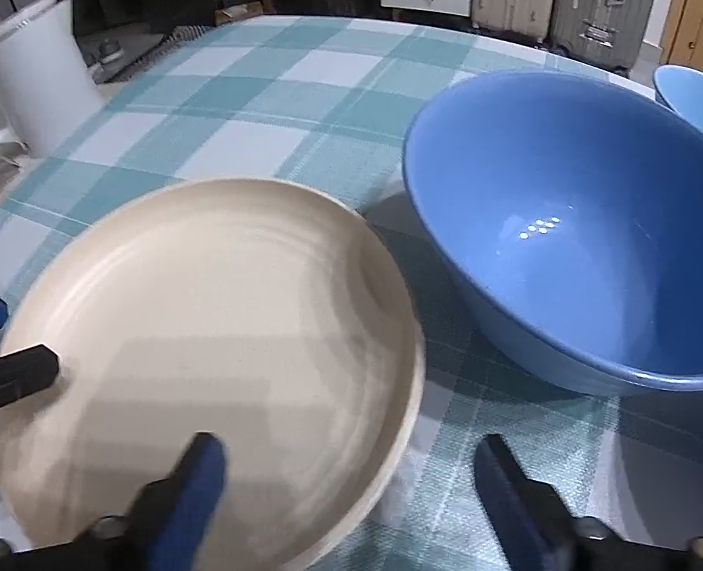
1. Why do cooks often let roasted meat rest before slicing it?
Resting helps the meat keep more of its juices when it is cut.
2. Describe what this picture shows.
A round cream plate sits beside a large blue bowl on a table with a green and white checkered cloth, with dark gripper parts visible at the edges.
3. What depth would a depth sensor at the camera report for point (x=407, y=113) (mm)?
Around 345 mm.
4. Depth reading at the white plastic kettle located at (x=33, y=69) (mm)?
Around 460 mm.
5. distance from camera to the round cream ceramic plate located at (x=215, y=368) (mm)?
Around 205 mm.
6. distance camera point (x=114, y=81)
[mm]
Around 1683 mm.
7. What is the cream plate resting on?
A checkered tablecloth
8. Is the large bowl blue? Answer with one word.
Yes
